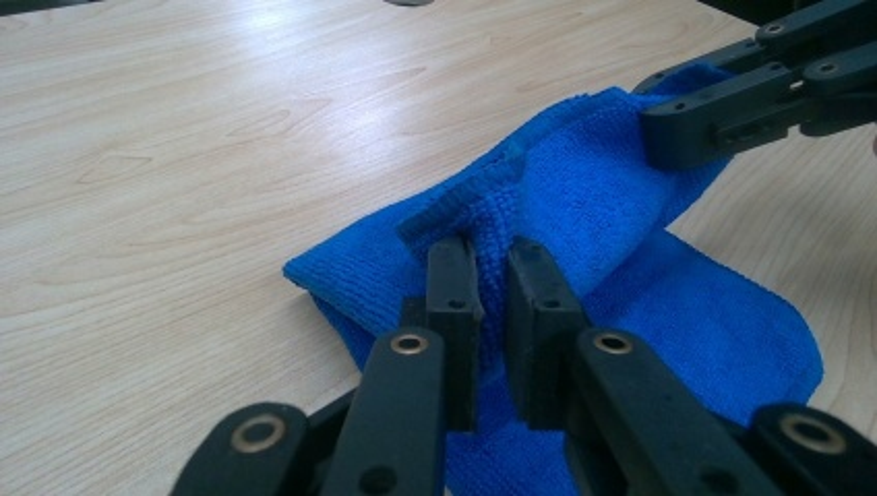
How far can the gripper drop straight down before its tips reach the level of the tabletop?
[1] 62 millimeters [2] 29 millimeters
1
